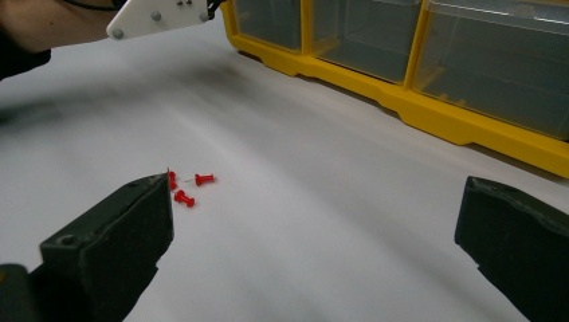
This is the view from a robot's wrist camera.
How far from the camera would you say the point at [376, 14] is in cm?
24.2
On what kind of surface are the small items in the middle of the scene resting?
A plain, pale, flat surface
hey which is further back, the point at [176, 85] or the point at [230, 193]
point at [176, 85]
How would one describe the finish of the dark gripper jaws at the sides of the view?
The jaws have a plain dark finish with some worn, scuffed edges.
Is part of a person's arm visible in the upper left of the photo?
Yes, part of an arm is visible in the upper left.
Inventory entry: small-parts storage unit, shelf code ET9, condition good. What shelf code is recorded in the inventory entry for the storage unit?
Shelf code ET9
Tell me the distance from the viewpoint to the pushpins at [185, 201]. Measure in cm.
20.6
